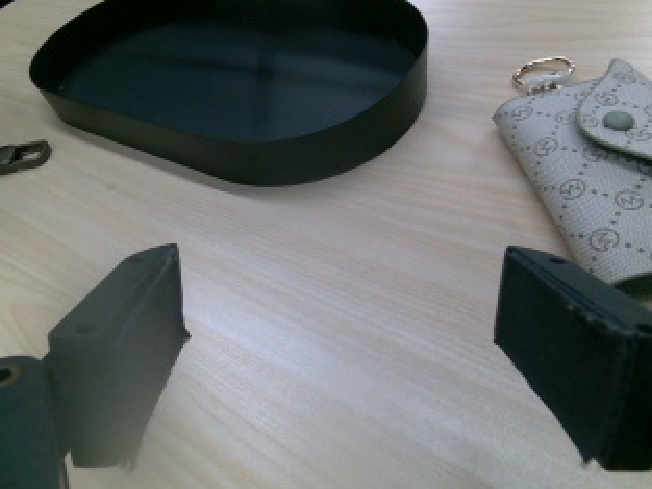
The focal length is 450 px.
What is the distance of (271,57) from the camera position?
30.8 cm

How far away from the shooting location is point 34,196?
262 millimetres

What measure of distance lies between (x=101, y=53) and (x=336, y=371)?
34.7 centimetres

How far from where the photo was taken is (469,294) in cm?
17.6

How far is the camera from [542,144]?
0.19 meters

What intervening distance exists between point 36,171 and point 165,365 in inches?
10.05

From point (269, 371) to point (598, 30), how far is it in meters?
0.27

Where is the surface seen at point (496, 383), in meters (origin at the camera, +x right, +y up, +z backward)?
(0.057, -0.046, -0.154)

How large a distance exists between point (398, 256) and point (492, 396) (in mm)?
65

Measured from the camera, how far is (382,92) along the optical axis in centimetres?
26.1

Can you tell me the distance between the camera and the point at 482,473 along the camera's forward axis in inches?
5.45

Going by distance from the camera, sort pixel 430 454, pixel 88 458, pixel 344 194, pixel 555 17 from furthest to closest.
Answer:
pixel 555 17 → pixel 344 194 → pixel 430 454 → pixel 88 458

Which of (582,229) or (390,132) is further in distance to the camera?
(390,132)

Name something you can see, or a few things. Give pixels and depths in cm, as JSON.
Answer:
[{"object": "grey key pouch", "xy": [650, 171], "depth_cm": 17.0}]

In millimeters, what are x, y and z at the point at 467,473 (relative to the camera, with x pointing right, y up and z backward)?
(43, -69, -139)

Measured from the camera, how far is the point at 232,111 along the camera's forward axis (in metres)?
0.28

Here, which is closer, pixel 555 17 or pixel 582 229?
pixel 582 229

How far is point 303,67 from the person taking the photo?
0.956ft
